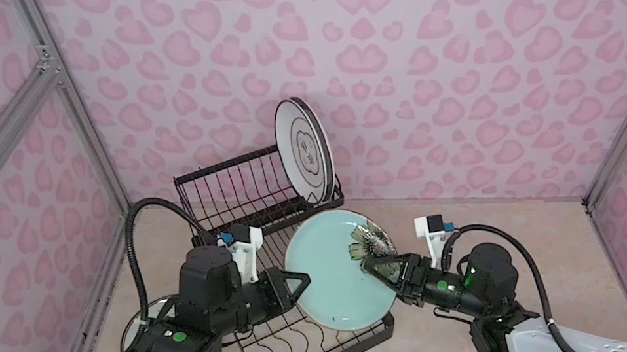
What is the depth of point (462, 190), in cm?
124.8
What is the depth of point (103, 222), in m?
1.193
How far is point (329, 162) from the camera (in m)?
0.833
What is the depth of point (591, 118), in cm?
108.5
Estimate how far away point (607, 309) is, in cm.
103.8
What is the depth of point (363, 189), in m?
1.237
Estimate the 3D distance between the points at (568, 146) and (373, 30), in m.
0.544
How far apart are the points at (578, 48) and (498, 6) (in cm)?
19.2
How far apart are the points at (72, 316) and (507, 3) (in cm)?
107.7
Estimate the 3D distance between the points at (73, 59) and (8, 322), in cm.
51.7
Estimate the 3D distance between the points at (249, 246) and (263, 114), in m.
0.454
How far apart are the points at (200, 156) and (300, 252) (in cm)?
50.9
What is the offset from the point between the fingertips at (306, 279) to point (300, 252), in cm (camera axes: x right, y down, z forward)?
-1.0, -4.3, -0.3
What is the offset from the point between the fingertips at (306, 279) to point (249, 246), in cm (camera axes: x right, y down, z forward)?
-8.1, -5.3, -5.7
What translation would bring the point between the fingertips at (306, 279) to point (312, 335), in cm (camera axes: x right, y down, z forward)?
0.1, 12.8, 20.7
